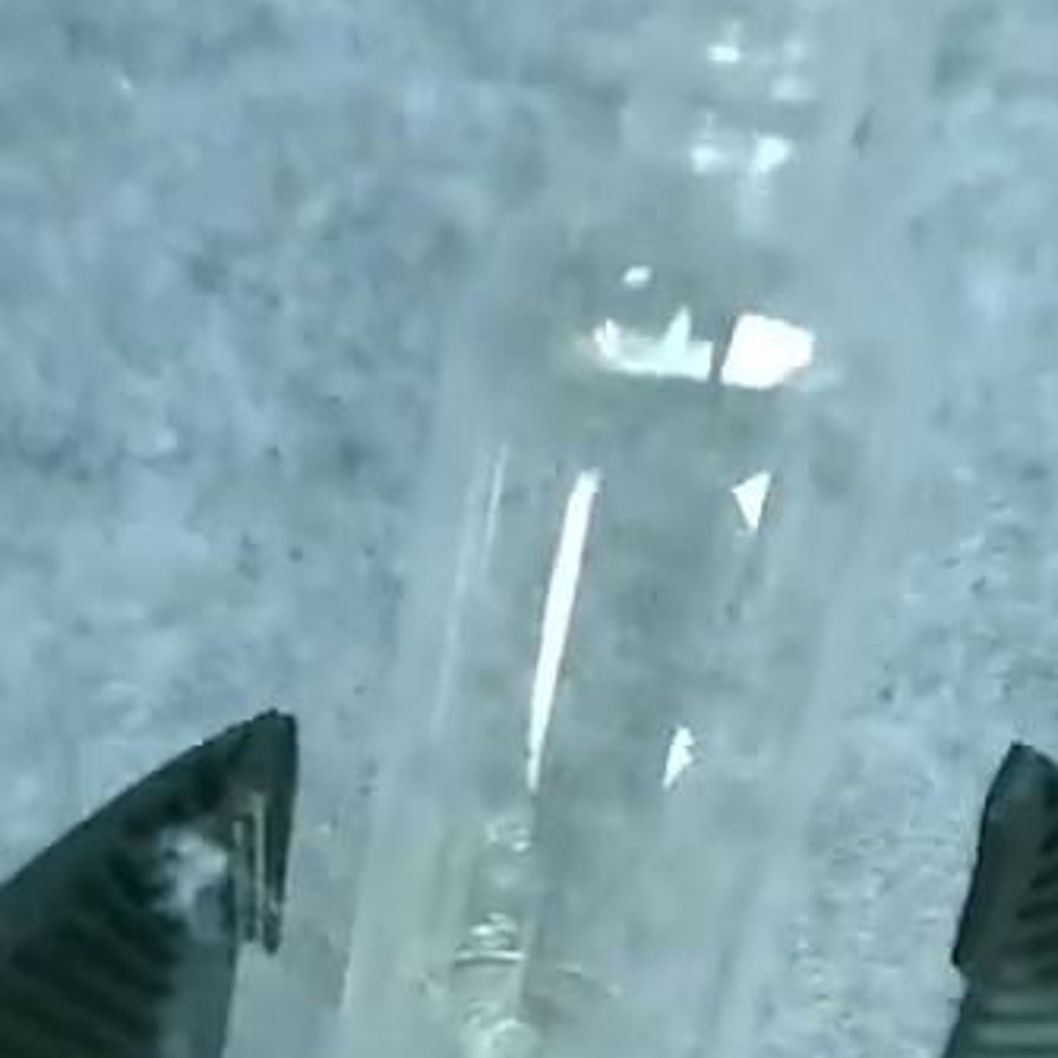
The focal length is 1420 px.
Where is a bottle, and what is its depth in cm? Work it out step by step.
Location: (674, 431)
Edge pixels: (416, 565), (854, 646)
Size in the image = sqrt((854 - 416)**2 + (646 - 565)**2) = 445 px
Physical size ~ 4.9 cm
Distance = focal length * physical size / size in the image = 1420 * 4.9 / 445 = 15.6 cm
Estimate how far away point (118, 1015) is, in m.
0.093
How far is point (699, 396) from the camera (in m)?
0.145
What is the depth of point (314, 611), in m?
0.153
